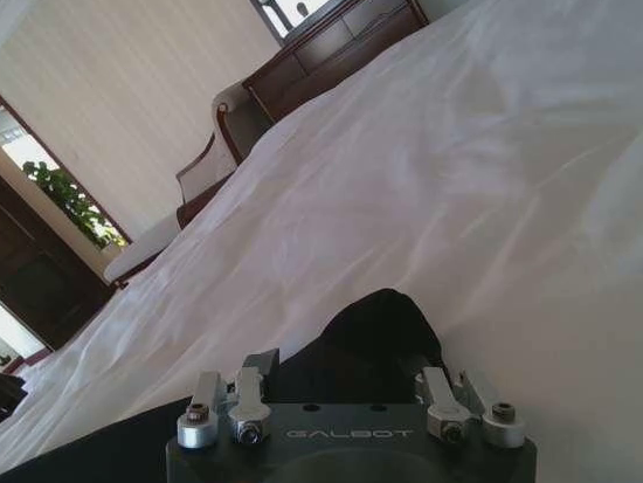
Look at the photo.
1. Which one is less deep in the scene, the point at column 405, row 12 or the point at column 253, row 14?
the point at column 405, row 12
2. Depth estimate for the point at column 213, row 2, please. Give it in feet. Roughly is fine. Don't use digits.
eleven feet
3. Give an estimate of the distance between the point at column 77, row 247 and the point at column 67, row 22. Give it in feet. Roughly is fine. Don't use digits.
eight feet
4. Estimate the real-world distance between the point at column 288, row 107 and the point at column 405, row 12. Give it in feet. Roughly is fine. Don't use digits.
three feet
